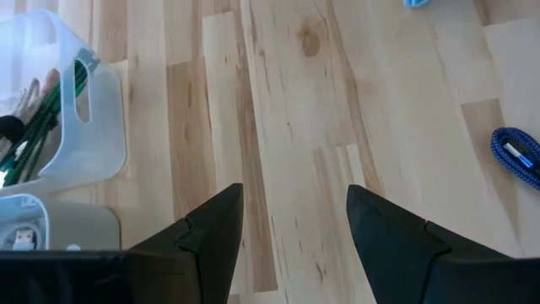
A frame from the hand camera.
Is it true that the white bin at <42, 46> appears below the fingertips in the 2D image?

no

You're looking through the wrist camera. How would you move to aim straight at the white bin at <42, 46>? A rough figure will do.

28 centimetres left / 7 centimetres up

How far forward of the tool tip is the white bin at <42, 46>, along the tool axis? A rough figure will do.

25 centimetres

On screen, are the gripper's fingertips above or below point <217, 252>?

above

